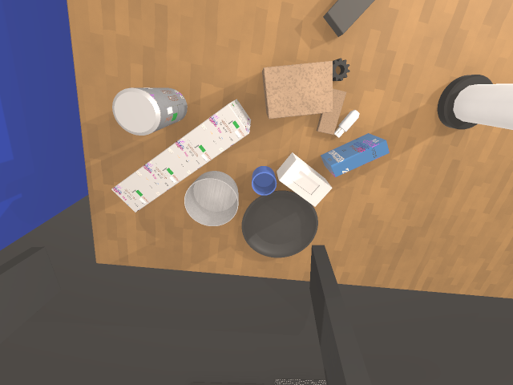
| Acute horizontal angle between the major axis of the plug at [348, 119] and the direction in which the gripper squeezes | 51 deg |
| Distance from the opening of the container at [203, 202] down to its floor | 5 centimeters |
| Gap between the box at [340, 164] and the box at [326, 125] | 3 centimeters |
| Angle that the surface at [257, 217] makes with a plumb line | 88 deg |
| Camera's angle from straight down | 23 deg |
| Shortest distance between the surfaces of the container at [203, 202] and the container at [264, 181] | 3 centimeters |
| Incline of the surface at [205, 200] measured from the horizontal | 0 deg |
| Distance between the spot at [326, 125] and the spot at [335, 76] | 8 centimeters |
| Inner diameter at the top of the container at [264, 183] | 4 centimeters |
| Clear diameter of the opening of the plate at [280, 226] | 15 centimeters |
